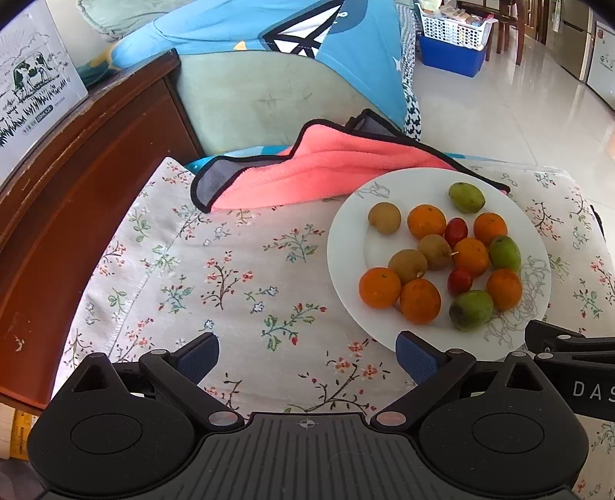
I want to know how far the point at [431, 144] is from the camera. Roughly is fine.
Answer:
Maybe 83 centimeters.
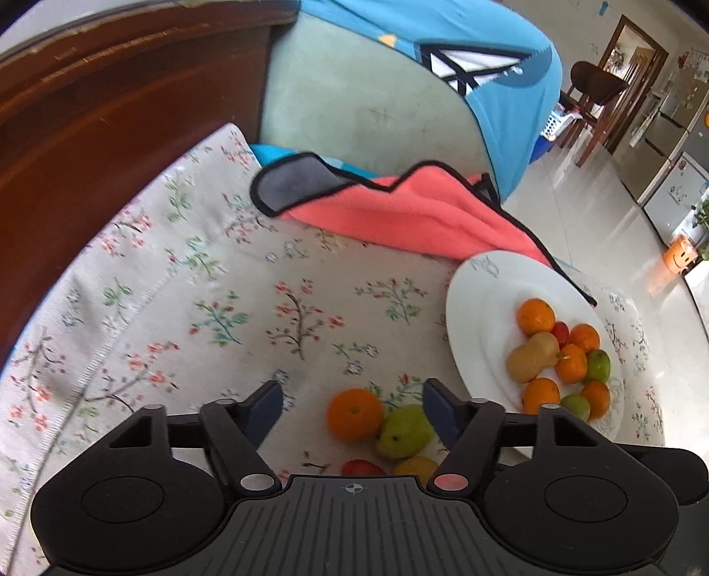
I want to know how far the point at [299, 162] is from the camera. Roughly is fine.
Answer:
Maybe 27 centimeters.
